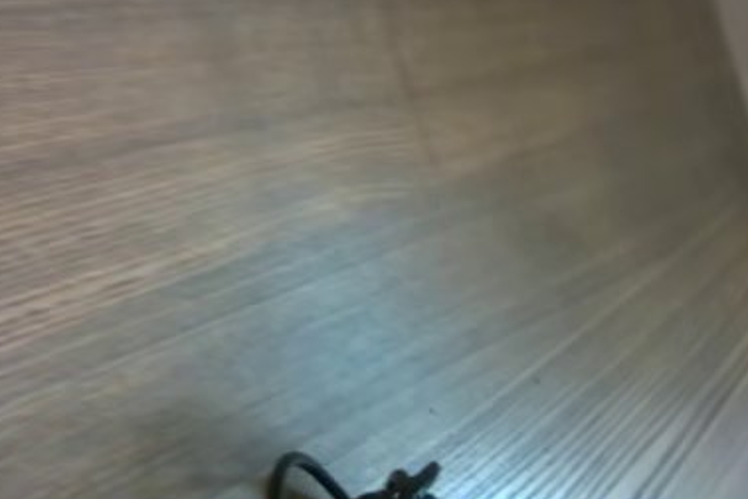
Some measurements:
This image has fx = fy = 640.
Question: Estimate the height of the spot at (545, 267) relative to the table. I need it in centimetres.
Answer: 0cm.

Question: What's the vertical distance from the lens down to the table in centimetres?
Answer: 25cm.

